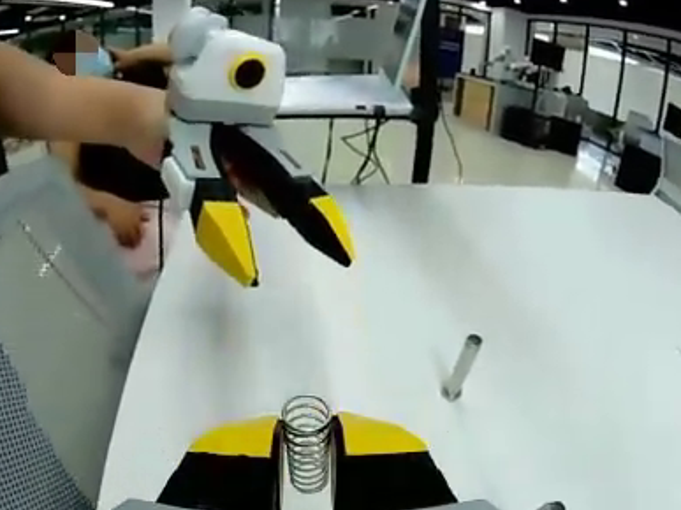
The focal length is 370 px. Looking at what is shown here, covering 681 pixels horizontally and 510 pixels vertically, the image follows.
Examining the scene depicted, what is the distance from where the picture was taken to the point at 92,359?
23.9cm

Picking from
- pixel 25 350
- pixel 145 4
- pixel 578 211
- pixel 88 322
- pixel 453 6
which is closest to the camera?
pixel 25 350

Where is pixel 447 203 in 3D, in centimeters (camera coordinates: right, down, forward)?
(17.3, -8.2, 57.9)

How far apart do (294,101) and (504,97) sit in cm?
499.7

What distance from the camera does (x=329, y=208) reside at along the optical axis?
0.24 m

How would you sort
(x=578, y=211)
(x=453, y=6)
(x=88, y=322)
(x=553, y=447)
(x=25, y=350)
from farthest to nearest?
1. (x=453, y=6)
2. (x=578, y=211)
3. (x=88, y=322)
4. (x=553, y=447)
5. (x=25, y=350)

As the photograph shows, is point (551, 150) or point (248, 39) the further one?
point (551, 150)

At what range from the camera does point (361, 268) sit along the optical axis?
405 mm

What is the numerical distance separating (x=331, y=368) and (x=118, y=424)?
16.7cm

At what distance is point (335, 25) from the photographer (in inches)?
188.07

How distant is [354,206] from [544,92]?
5301mm

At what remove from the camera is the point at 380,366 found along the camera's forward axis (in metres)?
0.29

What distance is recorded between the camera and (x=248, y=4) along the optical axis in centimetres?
465.9

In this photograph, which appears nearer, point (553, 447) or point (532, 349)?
point (553, 447)

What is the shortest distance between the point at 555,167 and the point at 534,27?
10.448 feet

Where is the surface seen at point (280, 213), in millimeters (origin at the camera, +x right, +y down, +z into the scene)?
(-39, -28, 245)

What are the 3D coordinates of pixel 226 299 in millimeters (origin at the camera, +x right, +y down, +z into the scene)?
(-108, 43, 343)

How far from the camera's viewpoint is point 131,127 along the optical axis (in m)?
0.26

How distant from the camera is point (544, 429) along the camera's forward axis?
23.2cm

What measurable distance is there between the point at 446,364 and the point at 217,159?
0.770 ft

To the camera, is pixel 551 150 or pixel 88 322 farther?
pixel 551 150

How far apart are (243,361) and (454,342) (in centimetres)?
18.1

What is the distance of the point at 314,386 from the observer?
10.43 inches
